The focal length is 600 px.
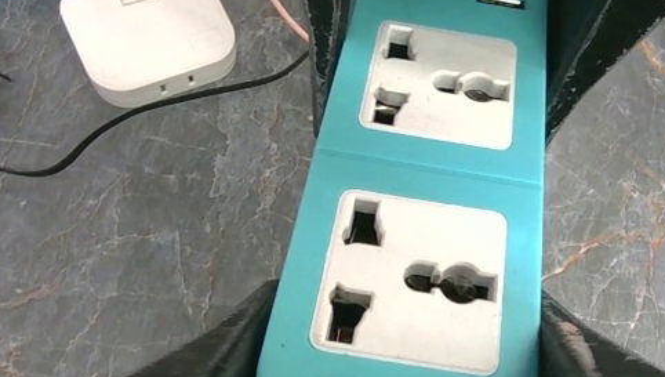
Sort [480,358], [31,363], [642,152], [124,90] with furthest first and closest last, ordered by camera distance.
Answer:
[642,152], [124,90], [31,363], [480,358]

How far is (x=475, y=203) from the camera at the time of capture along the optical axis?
4.65 inches

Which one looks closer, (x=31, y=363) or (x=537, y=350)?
(x=537, y=350)

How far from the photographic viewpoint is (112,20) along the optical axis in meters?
0.273

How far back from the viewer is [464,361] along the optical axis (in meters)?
0.101

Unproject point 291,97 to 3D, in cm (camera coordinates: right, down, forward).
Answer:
(-1.8, -4.3, 29.0)

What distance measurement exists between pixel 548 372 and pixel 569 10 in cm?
8.6

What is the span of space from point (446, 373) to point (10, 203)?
8.62 inches

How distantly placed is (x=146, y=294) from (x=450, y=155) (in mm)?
170

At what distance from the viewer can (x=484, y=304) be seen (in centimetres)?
10.6

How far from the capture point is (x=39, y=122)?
10.68 inches

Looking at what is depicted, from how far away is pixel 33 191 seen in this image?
26.2 cm

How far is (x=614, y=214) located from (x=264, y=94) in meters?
0.185

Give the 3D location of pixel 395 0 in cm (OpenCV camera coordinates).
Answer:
(1.6, -4.7, 15.0)

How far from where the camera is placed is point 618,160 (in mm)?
301

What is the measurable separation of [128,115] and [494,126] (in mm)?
188

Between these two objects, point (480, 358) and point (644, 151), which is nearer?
point (480, 358)

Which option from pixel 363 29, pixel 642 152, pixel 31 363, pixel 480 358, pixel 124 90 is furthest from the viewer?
pixel 642 152

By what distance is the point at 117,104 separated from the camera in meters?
0.276

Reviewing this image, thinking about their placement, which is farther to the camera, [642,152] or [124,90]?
[642,152]

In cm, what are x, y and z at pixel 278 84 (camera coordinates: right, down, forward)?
(-2.5, -4.9, 29.1)

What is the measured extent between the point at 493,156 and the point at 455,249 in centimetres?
2.4

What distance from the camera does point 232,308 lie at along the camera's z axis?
0.254 meters
